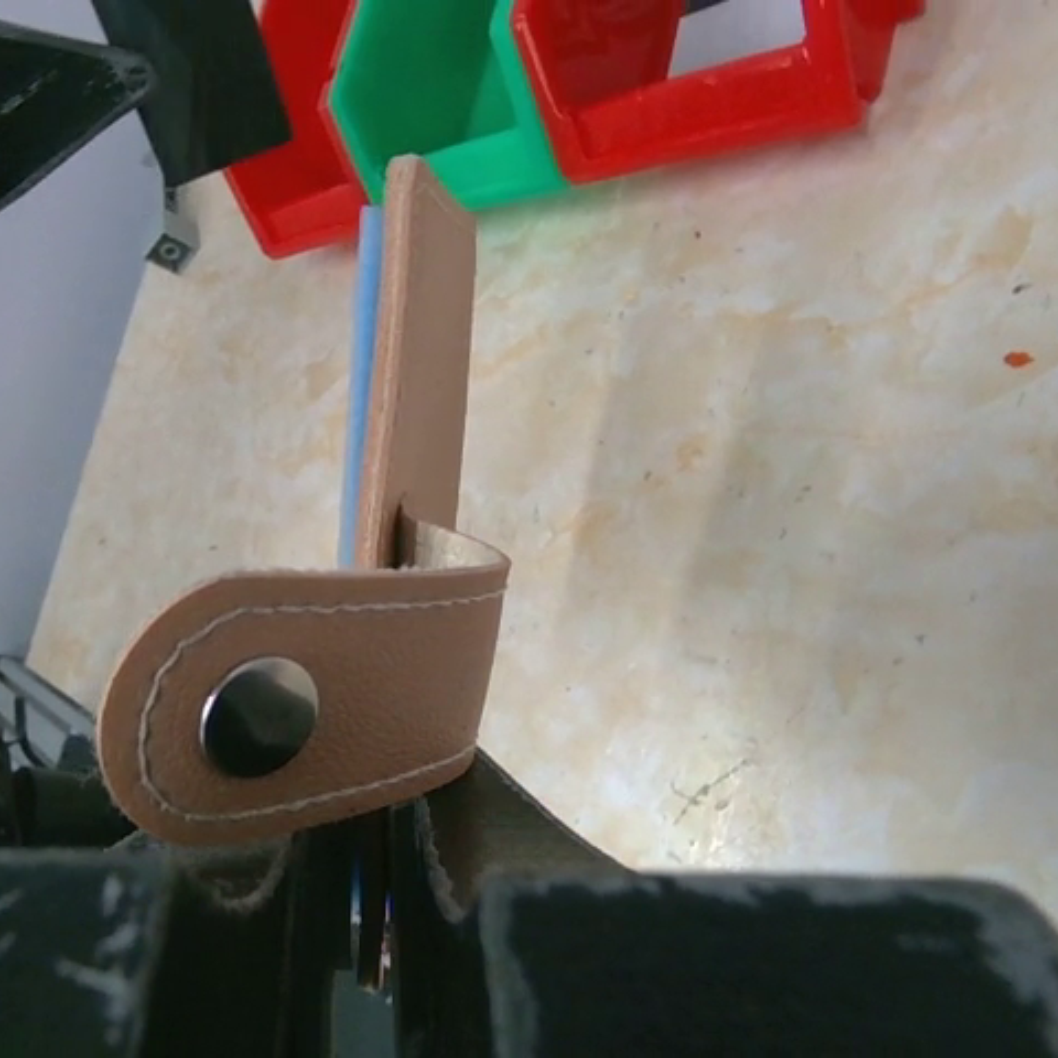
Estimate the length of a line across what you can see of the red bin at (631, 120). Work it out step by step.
Physical size ~ 12.1 cm
Edges: (534, 91), (878, 91)
Size in pixels = 878 - 534 = 344 px
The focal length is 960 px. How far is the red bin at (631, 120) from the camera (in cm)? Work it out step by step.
Distance = focal length * physical size / size in pixels = 960 * 12.1 / 344 = 33.8 cm
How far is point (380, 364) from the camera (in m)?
0.107
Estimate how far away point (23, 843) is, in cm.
51.8
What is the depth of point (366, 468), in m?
0.107
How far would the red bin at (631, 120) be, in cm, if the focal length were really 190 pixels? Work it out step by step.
Distance = focal length * physical size / size in pixels = 190 * 12.1 / 344 = 6.7 cm
